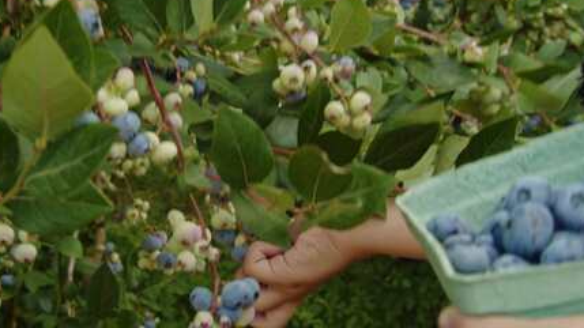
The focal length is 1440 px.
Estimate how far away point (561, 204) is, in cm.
65.3
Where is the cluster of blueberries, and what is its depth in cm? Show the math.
Location: (229, 300)
Edges: (191, 304), (257, 297)
Size in the image = √((257 - 191)² + (304 - 297)²) = 66 px
Physical size ≈ 3.7 cm
Depth = focal length · physical size / size in the image = 1440 · 3.7 / 66 = 80.7 cm
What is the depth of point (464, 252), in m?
0.630
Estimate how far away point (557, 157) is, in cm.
71.4
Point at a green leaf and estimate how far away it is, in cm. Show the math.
Location: (42, 87)
Edges: (34, 30), (51, 136)
Size in the image = √((51 - 34)² + (136 - 30)²) = 107 px
Physical size ≈ 4.5 cm
Depth = focal length · physical size / size in the image = 1440 · 4.5 / 107 = 60.6 cm
